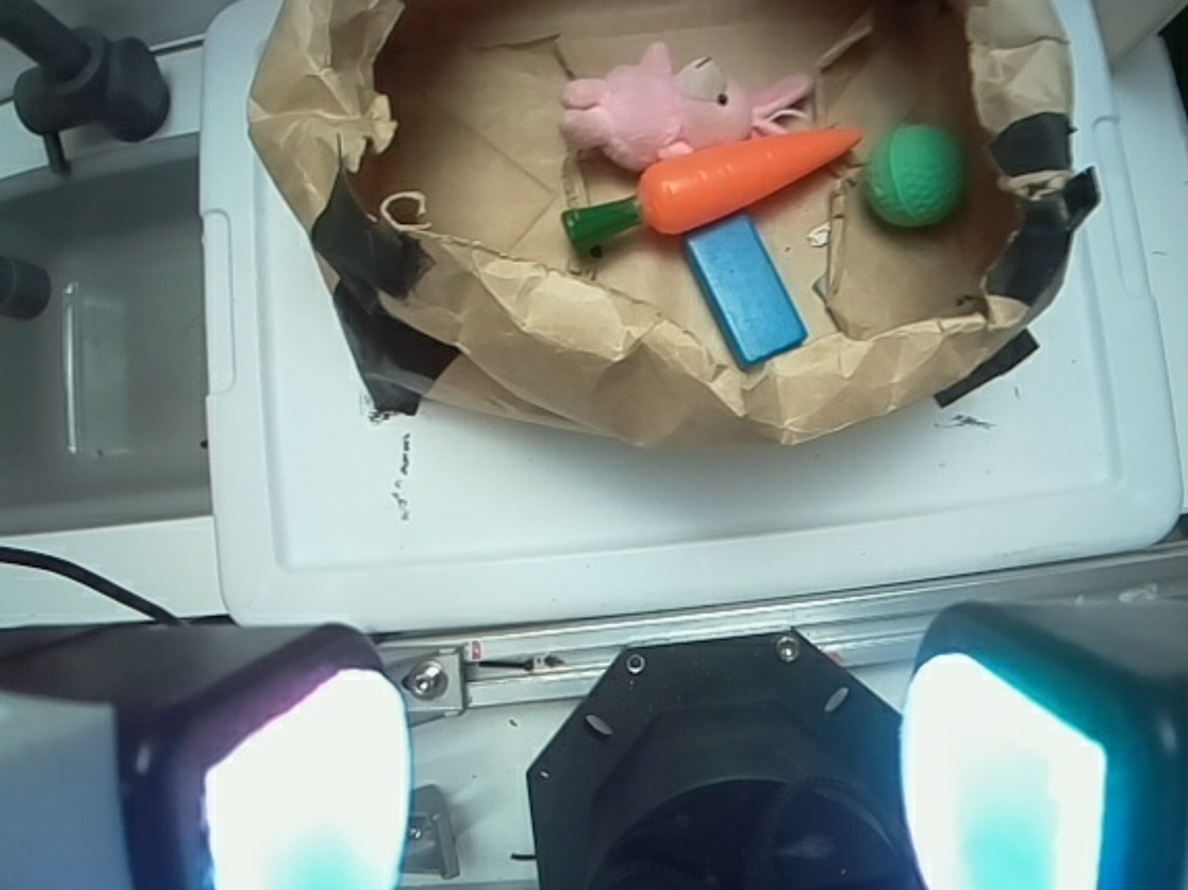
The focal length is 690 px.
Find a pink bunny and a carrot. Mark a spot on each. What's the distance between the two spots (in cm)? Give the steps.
Pink bunny: pixel (646, 113), depth ≈ 27.4 cm
Carrot: pixel (704, 186), depth ≈ 26.9 cm
Gap across the image ≈ 3.9 cm
Depth gap = 27.4 - 26.9 = 0.5 cm
Distance = √(gap across the image² + depth gap²) = √(3.9² + 0.5²) = 3.9 cm
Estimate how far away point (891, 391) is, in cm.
19.2
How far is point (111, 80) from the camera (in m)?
0.28
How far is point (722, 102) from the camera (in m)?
0.28
